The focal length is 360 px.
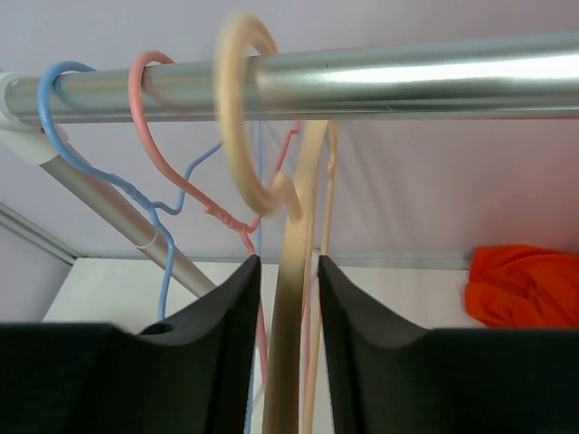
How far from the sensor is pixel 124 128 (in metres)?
0.453

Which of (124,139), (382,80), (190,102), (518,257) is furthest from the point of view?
(518,257)

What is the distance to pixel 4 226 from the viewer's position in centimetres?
71.3

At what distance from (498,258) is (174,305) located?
0.581 meters

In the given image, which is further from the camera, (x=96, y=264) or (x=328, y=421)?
(x=96, y=264)

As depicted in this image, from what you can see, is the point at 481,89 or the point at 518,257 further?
the point at 518,257

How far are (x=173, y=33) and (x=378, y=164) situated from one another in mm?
266

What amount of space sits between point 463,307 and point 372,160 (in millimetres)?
283

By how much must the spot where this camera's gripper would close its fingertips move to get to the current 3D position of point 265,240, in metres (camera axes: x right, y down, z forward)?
(-0.050, 0.022, 0.494)

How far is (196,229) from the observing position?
64.7 cm

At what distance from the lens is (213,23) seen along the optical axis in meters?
0.320

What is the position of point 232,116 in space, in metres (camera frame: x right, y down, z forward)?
(-0.018, -0.030, 0.101)

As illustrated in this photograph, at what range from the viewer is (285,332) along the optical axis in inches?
4.94

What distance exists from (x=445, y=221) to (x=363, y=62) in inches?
18.46

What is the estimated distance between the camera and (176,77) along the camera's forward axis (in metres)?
0.117

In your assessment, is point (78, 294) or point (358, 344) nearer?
point (358, 344)

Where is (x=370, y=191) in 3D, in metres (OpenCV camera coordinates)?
(0.105, -0.038, 0.483)

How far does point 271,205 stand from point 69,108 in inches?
3.70

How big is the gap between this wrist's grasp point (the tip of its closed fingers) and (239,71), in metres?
0.077

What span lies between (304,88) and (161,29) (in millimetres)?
301

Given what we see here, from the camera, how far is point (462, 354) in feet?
0.110

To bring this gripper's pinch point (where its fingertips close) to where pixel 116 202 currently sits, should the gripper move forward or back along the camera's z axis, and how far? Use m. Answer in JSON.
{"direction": "forward", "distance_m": 0.086}

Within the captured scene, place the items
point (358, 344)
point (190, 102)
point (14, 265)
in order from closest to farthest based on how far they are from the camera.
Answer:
1. point (358, 344)
2. point (190, 102)
3. point (14, 265)

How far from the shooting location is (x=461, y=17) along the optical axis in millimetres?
283

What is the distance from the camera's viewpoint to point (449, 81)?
0.087 metres

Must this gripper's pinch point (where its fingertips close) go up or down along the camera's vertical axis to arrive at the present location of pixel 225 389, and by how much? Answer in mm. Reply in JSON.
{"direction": "down", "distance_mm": 23}

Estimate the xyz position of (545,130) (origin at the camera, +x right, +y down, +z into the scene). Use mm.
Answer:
(259, -91, 359)
